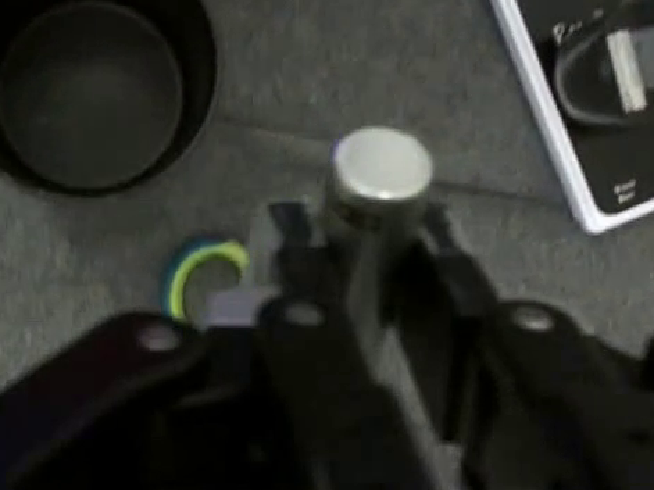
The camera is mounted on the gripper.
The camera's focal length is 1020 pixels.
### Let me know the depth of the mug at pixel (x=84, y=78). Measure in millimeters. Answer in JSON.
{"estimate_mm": 379}

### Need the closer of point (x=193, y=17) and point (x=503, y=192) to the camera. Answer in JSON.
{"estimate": "point (x=193, y=17)"}

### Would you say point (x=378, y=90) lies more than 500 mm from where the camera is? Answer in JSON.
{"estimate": false}

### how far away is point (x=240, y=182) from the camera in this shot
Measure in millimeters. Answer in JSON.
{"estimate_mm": 408}

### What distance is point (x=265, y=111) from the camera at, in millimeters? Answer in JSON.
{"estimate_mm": 411}

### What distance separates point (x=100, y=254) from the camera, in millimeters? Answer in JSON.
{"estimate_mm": 399}

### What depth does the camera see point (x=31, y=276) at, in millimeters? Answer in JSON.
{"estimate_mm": 395}

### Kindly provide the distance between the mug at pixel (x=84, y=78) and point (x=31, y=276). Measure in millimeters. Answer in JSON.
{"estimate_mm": 82}

